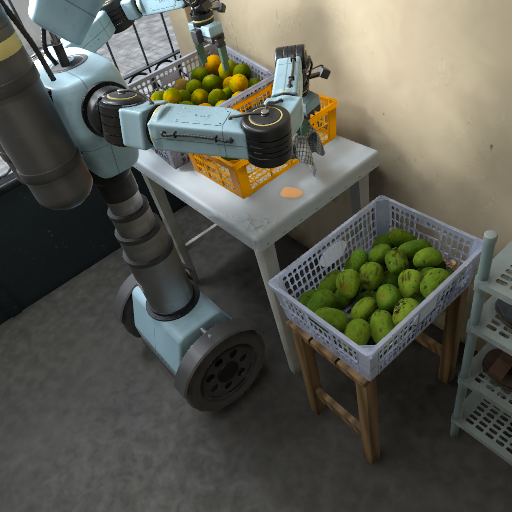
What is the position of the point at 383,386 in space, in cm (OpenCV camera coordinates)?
(45.3, 46.3, 169.2)

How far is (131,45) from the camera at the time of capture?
4934 mm

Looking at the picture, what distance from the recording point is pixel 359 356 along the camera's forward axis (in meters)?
1.09

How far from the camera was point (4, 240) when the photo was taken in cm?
214.6

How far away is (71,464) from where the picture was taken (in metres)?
1.72

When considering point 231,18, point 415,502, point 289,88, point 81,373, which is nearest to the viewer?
point 289,88

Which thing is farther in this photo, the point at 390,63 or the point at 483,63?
the point at 390,63

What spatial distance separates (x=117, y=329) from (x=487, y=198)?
158.8 centimetres

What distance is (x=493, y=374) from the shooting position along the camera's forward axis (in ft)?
4.09

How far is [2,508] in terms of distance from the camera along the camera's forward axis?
5.418 feet

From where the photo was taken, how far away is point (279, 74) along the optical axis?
1.01 meters

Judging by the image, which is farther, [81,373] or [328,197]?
[81,373]

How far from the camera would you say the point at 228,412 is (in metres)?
1.74

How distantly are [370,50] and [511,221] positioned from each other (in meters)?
0.60

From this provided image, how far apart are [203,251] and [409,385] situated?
1186mm

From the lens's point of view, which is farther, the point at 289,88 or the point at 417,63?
the point at 417,63

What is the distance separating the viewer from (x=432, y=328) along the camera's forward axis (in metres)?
1.82

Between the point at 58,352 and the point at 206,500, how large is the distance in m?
0.99

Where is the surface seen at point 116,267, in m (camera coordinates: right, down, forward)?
(-0.717, 0.059, 2.451)

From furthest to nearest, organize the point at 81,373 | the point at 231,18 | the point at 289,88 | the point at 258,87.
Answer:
the point at 81,373 → the point at 231,18 → the point at 258,87 → the point at 289,88

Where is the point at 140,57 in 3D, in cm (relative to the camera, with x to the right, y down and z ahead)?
(-112.0, -192.4, 462.1)

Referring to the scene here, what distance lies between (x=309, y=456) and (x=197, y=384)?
43.8cm

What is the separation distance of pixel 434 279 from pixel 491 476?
0.69 metres
